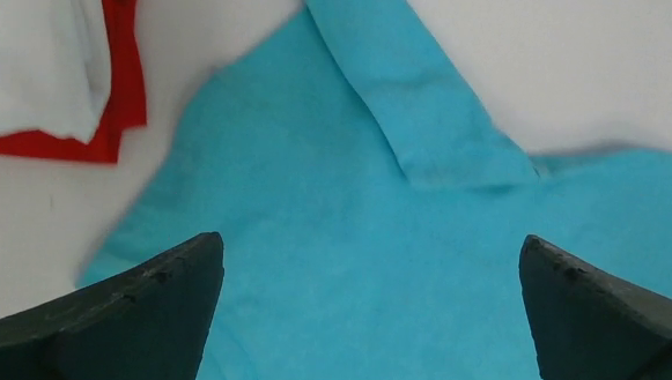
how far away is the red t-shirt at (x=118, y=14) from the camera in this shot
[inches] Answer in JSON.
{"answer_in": 11}
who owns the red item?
Can't tell from the photo
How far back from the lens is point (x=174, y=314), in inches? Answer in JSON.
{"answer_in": 5}
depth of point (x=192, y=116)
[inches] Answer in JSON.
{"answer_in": 11}
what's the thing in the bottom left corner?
A black gripper finger
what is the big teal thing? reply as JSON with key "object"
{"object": "piece of fabric, possibly a garment"}
